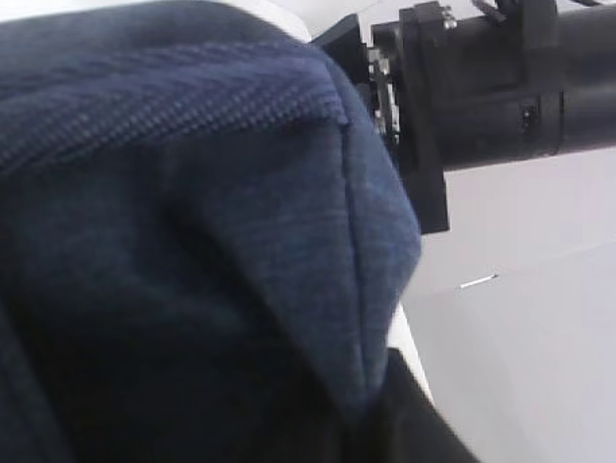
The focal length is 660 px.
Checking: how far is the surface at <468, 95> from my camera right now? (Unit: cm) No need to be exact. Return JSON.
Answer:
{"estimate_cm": 28}
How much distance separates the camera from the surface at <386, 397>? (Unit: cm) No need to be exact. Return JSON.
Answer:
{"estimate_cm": 10}
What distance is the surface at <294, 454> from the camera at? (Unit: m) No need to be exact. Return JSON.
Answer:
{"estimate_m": 0.08}
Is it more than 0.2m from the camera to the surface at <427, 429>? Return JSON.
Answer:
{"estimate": false}
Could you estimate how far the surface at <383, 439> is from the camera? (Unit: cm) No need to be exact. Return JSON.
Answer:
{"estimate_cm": 9}
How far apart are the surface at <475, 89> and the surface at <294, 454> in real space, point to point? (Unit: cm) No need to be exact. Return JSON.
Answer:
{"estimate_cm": 23}
